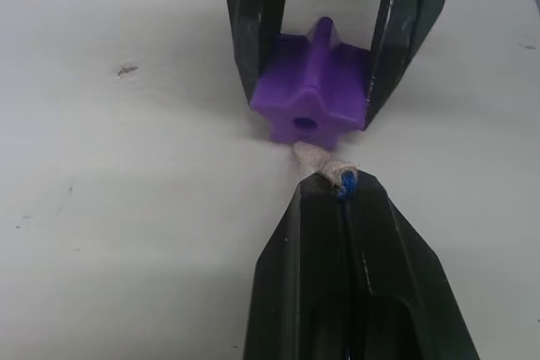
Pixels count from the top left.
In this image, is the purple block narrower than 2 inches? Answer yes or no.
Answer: yes
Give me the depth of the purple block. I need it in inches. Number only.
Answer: 3.9
